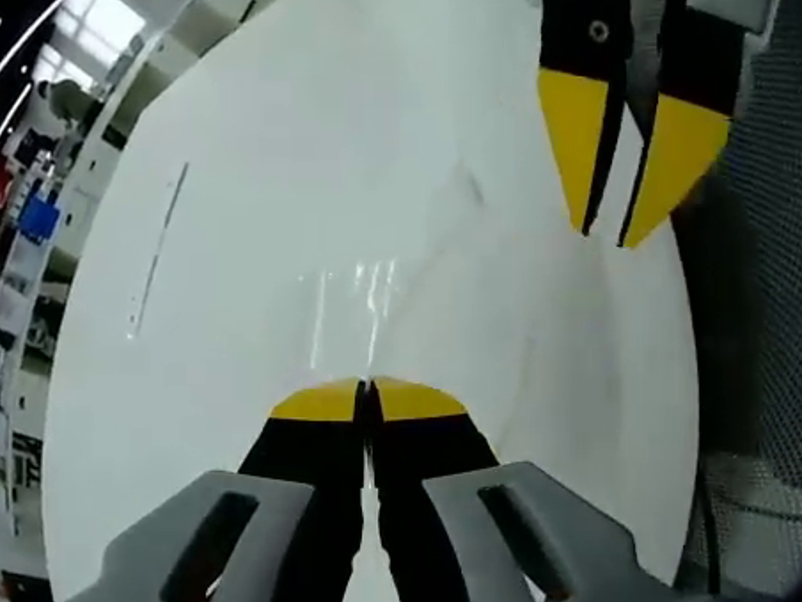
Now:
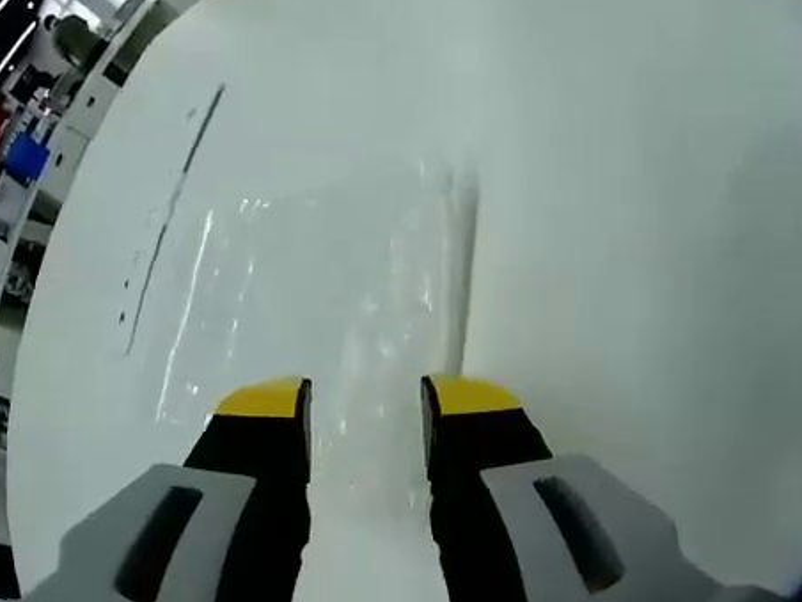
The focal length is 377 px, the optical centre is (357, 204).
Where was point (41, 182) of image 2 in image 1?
[54, 239]
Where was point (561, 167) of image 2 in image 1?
[322, 207]
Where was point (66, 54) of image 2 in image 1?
[65, 117]
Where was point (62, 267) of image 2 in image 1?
[85, 303]
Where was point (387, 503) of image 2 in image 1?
[243, 386]
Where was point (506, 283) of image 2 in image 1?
[291, 269]
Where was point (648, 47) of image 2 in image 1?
[393, 117]
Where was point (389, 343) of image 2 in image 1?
[247, 304]
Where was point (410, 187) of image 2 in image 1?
[262, 225]
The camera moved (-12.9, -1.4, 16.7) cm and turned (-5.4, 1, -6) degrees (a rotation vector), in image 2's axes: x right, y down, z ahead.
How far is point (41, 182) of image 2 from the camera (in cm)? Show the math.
Match in image 1: (54, 239)
Lens distortion: too large to triangulate
Depth by eye ≈ 155.9 cm
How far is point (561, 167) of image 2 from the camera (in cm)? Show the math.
Match in image 1: (322, 207)
Lens distortion: too large to triangulate
Depth by eye ≈ 15.6 cm
